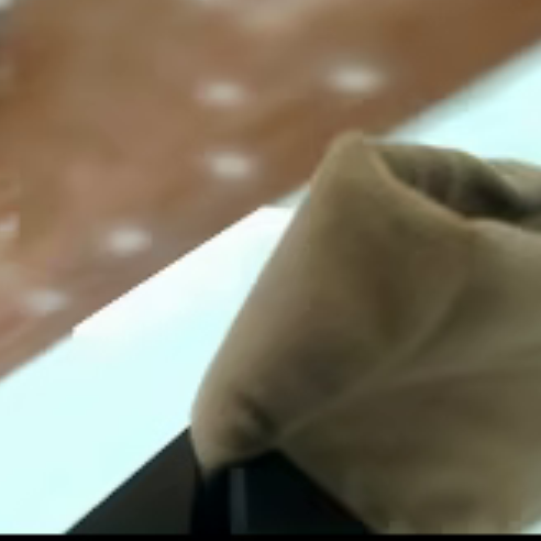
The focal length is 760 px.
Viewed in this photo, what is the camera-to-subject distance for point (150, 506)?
13.8 cm

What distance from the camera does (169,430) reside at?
70.4 cm

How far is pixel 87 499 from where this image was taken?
0.752 m

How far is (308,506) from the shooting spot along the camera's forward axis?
0.469 feet
